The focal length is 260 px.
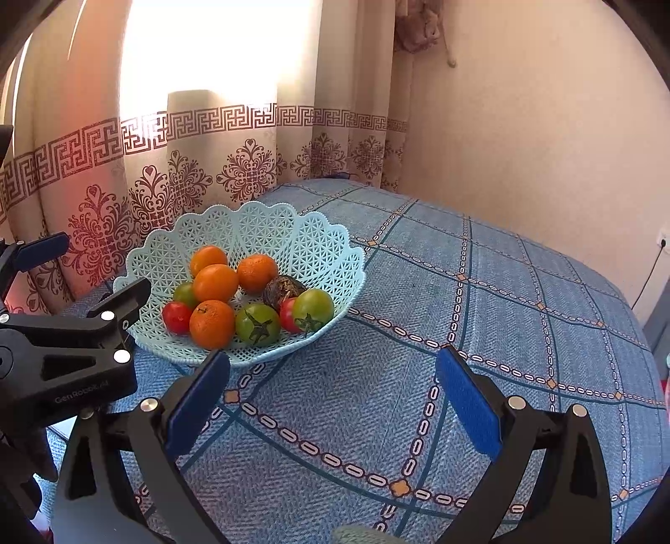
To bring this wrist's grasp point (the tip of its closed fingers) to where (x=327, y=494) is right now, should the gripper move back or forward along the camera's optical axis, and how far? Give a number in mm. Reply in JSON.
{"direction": "back", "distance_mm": 19}

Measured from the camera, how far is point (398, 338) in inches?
8.46

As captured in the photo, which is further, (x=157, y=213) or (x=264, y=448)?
(x=157, y=213)

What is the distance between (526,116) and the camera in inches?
26.46

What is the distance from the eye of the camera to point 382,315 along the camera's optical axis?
234 mm

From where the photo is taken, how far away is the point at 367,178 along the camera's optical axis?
806 millimetres

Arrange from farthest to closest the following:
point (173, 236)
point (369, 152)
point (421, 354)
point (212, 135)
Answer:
point (369, 152) > point (212, 135) > point (173, 236) > point (421, 354)

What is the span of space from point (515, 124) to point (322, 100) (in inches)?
31.95

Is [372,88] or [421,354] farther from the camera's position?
[372,88]

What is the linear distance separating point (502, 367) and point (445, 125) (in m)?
1.059

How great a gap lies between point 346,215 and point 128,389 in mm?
367

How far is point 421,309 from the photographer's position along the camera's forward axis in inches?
9.76

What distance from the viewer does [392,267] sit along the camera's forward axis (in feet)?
0.976

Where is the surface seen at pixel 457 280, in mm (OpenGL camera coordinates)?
(155, -6, -293)

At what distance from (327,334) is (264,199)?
12.02 inches

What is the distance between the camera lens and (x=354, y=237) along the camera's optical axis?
13.75 inches

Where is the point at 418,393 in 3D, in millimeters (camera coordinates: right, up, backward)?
(64, -87, -172)

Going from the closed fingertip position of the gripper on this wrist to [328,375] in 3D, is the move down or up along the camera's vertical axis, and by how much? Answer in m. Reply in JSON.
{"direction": "down", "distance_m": 0.036}

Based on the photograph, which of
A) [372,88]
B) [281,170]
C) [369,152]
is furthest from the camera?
[369,152]

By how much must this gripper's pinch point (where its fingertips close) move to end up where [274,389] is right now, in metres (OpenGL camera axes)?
(-0.041, -0.042, -0.035)

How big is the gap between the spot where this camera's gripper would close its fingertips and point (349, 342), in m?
0.079

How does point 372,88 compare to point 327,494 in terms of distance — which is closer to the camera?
point 327,494

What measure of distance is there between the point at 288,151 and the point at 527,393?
23.49 inches

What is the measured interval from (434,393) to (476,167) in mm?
1062

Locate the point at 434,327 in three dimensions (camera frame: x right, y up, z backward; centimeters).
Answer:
(9.6, -4.8, -22.8)

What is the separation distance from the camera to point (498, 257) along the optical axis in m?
0.346

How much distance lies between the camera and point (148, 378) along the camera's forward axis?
0.489 ft
